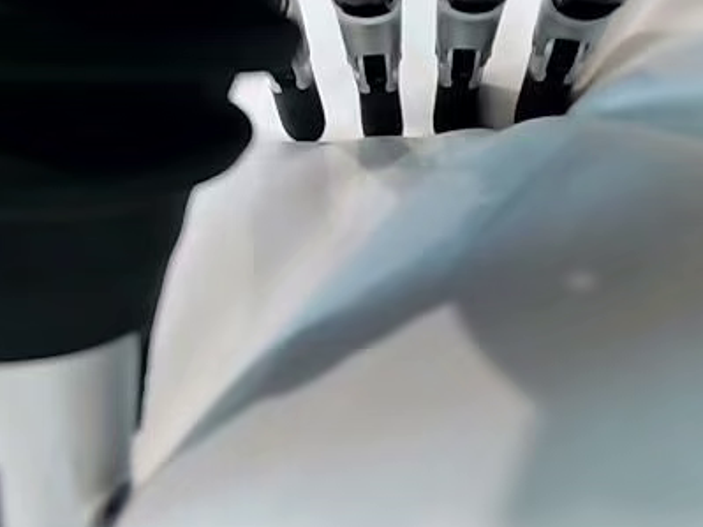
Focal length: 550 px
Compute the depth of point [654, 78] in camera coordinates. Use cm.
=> 13 cm.
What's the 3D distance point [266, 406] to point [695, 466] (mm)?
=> 86 mm or so.
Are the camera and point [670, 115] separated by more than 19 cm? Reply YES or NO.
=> NO.
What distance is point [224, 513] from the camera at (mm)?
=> 128 mm or so.
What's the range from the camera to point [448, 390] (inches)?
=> About 5 in from the camera.
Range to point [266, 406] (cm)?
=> Around 13 cm.
